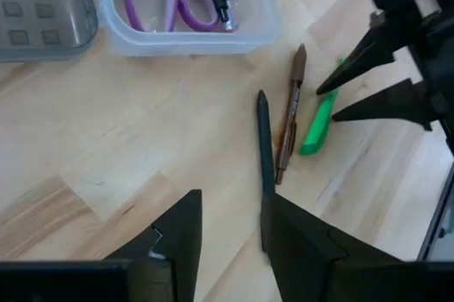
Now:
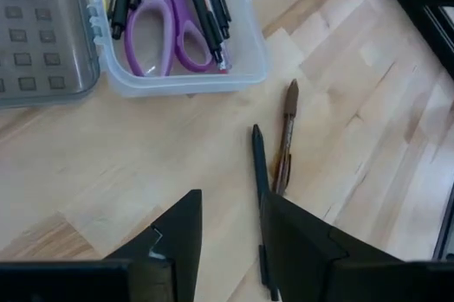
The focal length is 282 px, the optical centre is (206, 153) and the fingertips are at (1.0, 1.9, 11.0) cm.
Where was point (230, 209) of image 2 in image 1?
[233, 178]
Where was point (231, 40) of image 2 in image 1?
out of view
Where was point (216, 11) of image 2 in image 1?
out of view
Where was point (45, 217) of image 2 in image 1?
[43, 179]
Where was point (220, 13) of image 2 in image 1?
out of view
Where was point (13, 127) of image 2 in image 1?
[6, 84]
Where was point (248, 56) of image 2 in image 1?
[256, 16]
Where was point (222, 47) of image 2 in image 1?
[228, 4]
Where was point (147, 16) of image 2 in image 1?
out of view
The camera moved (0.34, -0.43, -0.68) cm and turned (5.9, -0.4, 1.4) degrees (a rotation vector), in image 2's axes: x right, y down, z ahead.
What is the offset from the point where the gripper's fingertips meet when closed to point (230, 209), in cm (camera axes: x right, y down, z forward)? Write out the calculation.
Same point in image 1: (233, 178)
Lens distortion: small
Corrected for the turn = (233, 178) rotated by (-5.9, 0.4, -1.4) degrees = (236, 207)
Disparity in x = 236 - 230 = 6 px, too small to triangulate
Depth ~ 22.4 cm
Right of the camera = (x - centre x) * depth / focal length = (230 - 206) * 22.4 / 282 = 1.9 cm
Down from the camera = (y - centre y) * depth / focal length = (209 - 153) * 22.4 / 282 = 4.4 cm
Offset = (right, down, depth) - fingertips = (1.9, 4.4, 22.4) - (1.0, 1.9, 11.0) = (0.9, 2.5, 11.4) cm
Between the fingers? no
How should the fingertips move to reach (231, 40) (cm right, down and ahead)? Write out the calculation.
Same point in image 1: out of view, so can't triangulate
Depth ~ 25.9 cm
Right of the camera = (x - centre x) * depth / focal length = (231 - 206) * 25.9 / 282 = 2.3 cm
Down from the camera = (y - centre y) * depth / focal length = (40 - 153) * 25.9 / 282 = -10.4 cm
Offset = (right, down, depth) - fingertips = (2.3, -10.4, 25.9) - (1.0, 1.9, 11.0) = (1.3, -12.3, 14.9) cm
Between the fingers? no
